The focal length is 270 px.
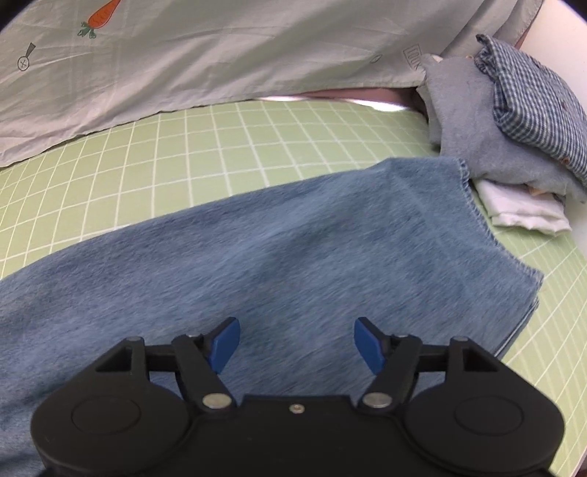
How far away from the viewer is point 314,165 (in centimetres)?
29.5

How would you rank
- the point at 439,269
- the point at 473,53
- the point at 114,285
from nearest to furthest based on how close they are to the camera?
the point at 114,285, the point at 439,269, the point at 473,53

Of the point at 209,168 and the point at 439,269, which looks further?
the point at 209,168

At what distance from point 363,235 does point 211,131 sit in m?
0.231

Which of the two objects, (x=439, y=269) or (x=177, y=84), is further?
(x=177, y=84)

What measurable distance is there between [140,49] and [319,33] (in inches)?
10.29

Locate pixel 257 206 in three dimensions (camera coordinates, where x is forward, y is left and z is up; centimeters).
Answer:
(21.7, 3.4, 3.9)

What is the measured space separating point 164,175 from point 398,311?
25.5cm

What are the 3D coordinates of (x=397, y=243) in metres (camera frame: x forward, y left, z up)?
(0.224, -0.085, 0.009)

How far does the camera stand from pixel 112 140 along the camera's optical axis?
0.904ft

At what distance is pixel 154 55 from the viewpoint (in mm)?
263

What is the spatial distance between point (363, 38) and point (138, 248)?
0.440m

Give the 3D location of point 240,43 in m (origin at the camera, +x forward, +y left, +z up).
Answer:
(0.295, 0.084, 0.301)

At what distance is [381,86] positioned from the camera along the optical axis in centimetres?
41.5

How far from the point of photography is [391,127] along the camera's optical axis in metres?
0.397

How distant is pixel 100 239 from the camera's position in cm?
16.6

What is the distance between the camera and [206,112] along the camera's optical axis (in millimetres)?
333

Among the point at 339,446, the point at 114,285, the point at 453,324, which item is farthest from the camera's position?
the point at 453,324

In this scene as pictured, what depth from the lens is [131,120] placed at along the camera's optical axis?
0.987 ft

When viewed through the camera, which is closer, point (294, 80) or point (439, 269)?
point (439, 269)

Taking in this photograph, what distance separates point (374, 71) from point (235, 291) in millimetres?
453

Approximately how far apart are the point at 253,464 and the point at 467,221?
309 millimetres

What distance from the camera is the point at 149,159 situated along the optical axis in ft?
0.858
